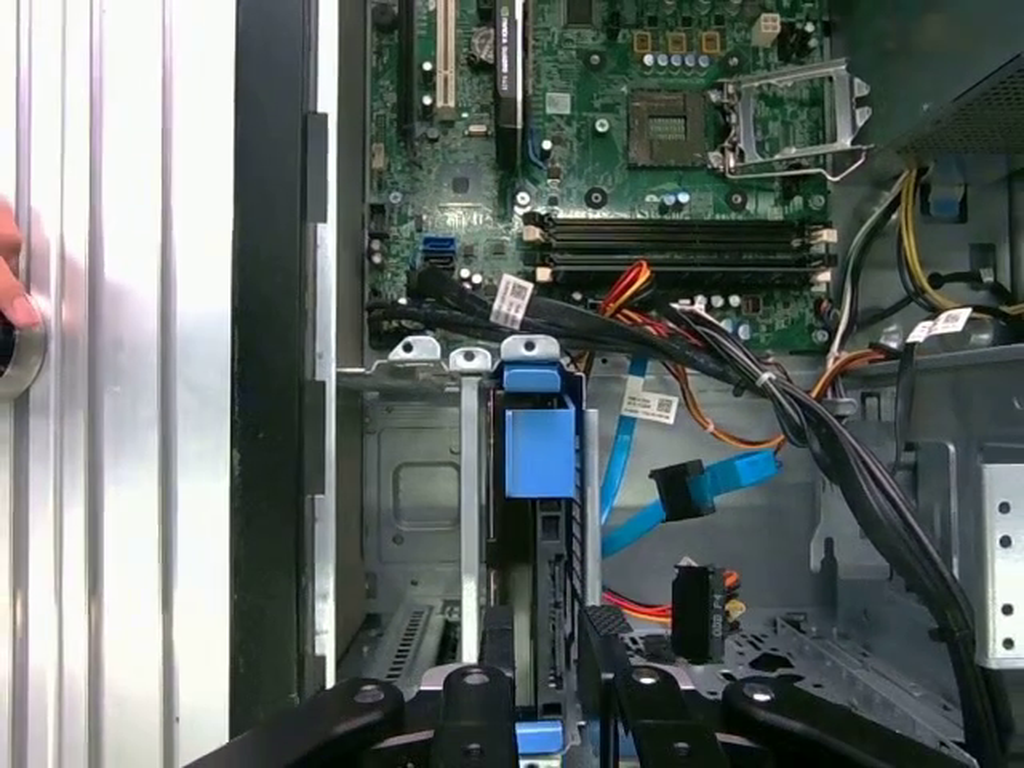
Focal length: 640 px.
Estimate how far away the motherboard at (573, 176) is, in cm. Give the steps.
Actual size ≈ 24.0 cm
Edges: (368, 176), (824, 176)
Size in the image = 824 - 368 = 456 px
Depth = focal length × actual size / size in the image = 640 × 24.0 / 456 = 33.7 cm
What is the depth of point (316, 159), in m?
0.177
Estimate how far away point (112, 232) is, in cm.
34.5
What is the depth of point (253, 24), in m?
0.173
